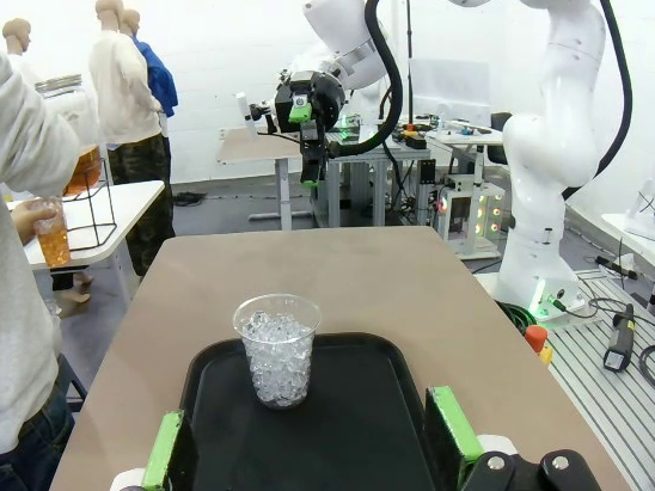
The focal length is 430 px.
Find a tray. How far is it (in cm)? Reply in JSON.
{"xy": [329, 472], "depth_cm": 39.3}
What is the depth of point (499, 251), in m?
2.83
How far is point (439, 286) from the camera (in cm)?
71.2
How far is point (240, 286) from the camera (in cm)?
71.5
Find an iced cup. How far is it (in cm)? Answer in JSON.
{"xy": [275, 325], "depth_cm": 45.3}
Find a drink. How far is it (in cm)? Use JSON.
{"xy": [90, 166], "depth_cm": 79.9}
